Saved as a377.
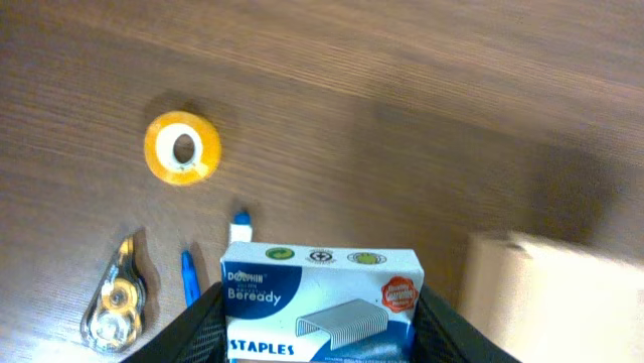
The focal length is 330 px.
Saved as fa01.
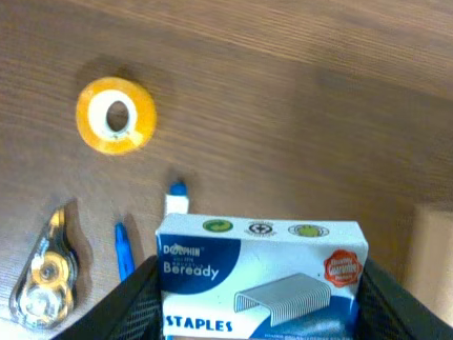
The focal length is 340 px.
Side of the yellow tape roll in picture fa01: left.
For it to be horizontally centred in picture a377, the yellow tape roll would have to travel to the right.
